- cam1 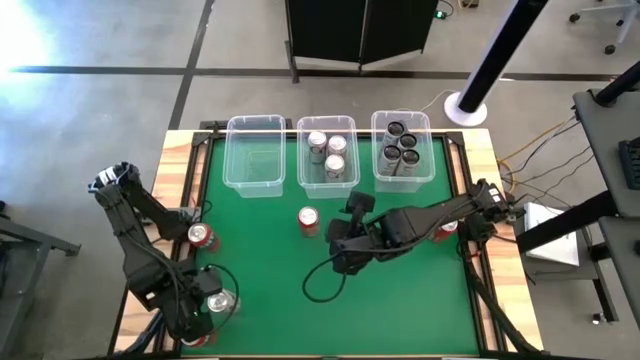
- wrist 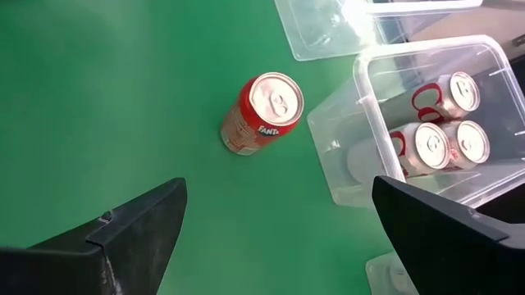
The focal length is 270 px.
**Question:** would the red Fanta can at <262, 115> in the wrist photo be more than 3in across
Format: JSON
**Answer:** {"value": false}

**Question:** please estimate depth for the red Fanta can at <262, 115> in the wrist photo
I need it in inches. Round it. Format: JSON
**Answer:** {"value_in": 10}

